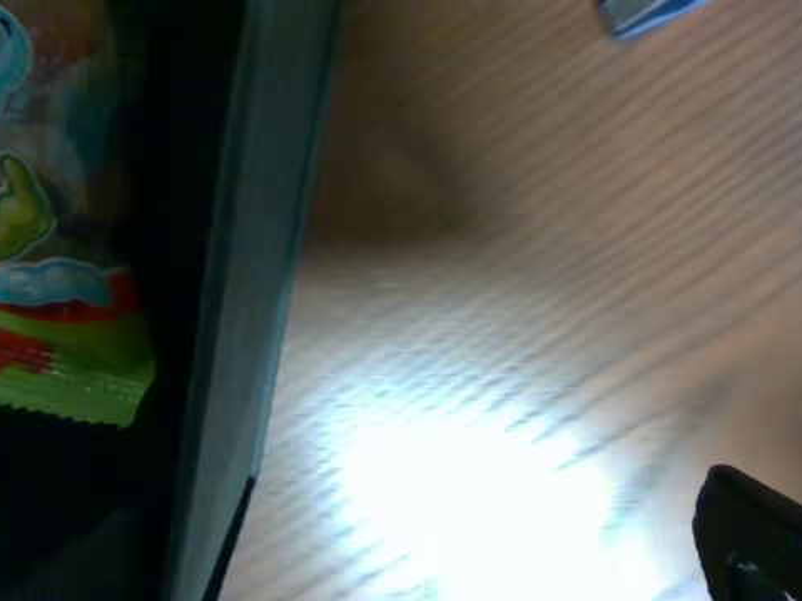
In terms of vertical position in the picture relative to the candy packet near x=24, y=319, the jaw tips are further down.
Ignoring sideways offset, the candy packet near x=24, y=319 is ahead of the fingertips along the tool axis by 1.0 inches.
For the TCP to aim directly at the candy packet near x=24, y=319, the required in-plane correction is 3.3 inches to the left and 0.8 inches up.
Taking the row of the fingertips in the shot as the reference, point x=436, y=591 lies below it.
